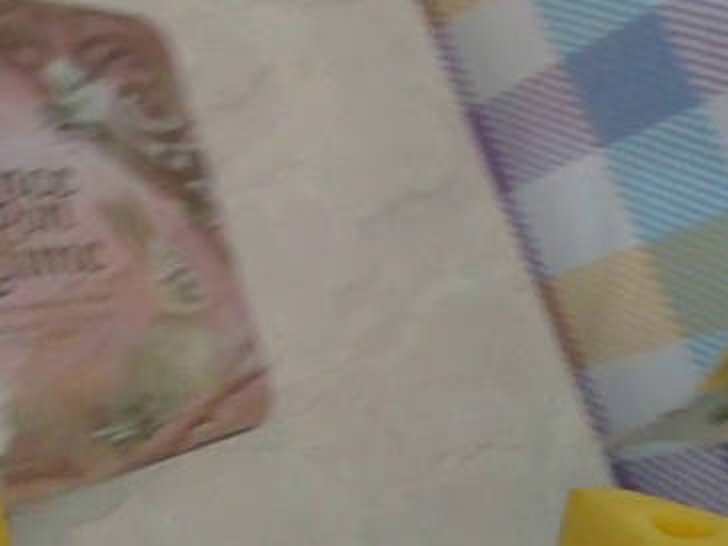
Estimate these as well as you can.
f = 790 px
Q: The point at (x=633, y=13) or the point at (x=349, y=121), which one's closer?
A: That's the point at (x=349, y=121).
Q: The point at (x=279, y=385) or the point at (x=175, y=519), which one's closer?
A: That's the point at (x=175, y=519).
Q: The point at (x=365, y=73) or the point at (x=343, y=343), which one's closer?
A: That's the point at (x=343, y=343).
